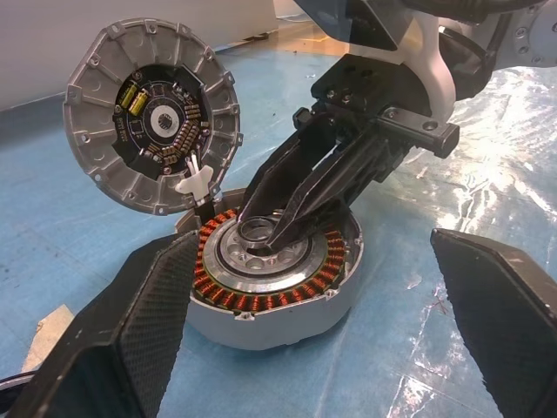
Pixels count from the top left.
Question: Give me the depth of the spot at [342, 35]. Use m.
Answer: Around 0.143 metres.

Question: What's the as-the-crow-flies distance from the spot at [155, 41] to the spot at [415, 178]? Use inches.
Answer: Around 7.9 inches.

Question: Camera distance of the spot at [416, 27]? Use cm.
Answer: Around 14.1 centimetres.

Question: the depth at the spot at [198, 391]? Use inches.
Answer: Around 5.5 inches.

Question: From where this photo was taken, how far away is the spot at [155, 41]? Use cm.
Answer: Around 15.2 centimetres.

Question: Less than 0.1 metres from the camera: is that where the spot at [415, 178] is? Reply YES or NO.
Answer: NO.

